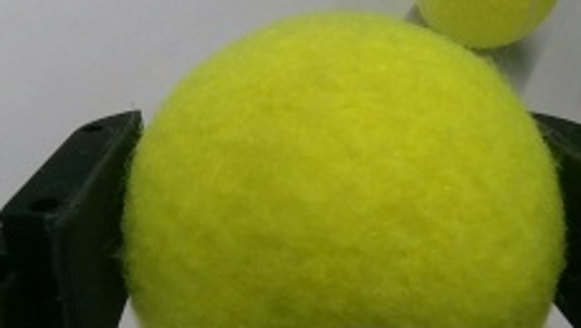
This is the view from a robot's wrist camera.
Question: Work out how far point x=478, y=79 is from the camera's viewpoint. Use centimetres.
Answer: 6.3

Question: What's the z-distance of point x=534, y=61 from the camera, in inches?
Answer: 11.2

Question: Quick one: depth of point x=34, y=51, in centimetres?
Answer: 23.5

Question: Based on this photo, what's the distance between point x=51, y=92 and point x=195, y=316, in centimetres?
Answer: 19.3

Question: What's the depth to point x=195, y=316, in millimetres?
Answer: 57

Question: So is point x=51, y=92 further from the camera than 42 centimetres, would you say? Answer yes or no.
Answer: no

